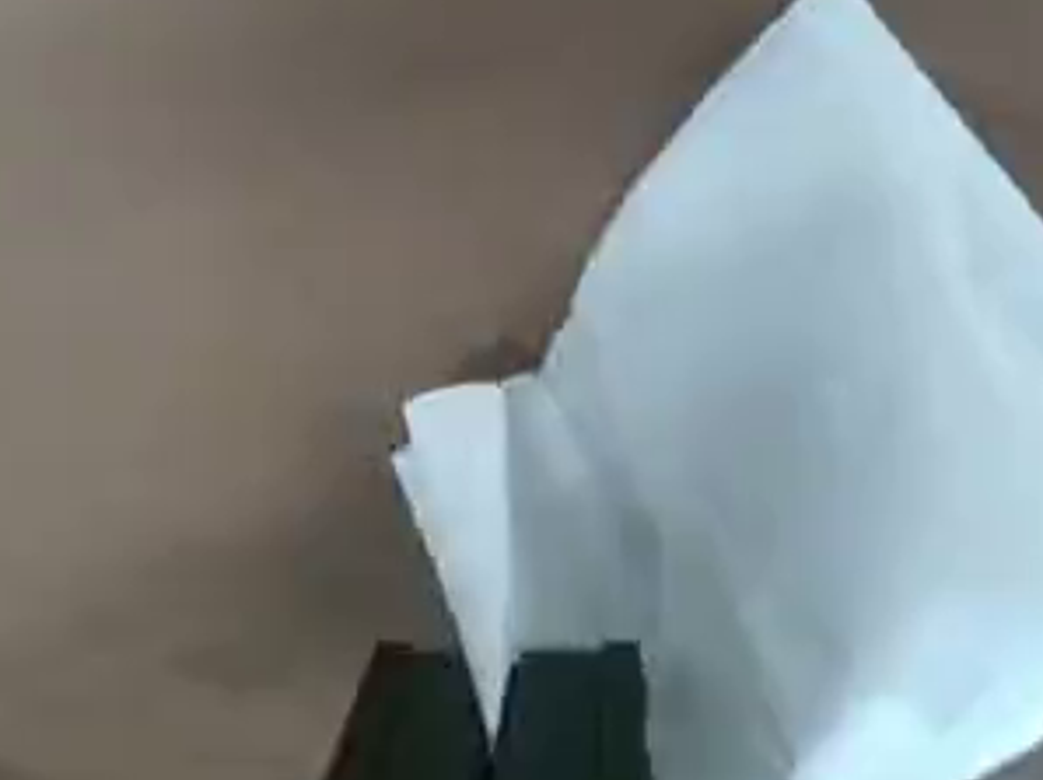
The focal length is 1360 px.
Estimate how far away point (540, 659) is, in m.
0.14
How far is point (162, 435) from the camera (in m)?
0.19
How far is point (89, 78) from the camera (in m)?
0.17
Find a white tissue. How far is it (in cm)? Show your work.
Location: (841, 449)
Edge pixels: (595, 254), (1004, 761)
Span in pixels = sqrt((1004 - 595)^2 + (761 - 254)^2) = 651 px
Physical span ≈ 7.9 cm
Depth = focal length * physical span / span in pixels = 1360 * 7.9 / 651 = 16.5 cm
